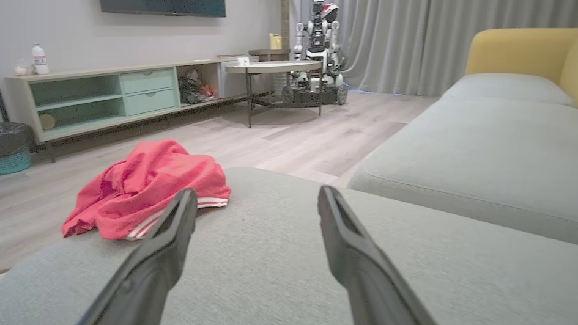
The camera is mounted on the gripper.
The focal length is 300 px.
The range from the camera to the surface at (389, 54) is 11.1 feet.
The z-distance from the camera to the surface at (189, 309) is 1.0 feet.
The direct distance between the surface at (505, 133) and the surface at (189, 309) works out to 3.0 feet.
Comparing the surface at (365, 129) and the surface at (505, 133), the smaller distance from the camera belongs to the surface at (505, 133).
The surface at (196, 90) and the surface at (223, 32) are 2.3 feet apart.
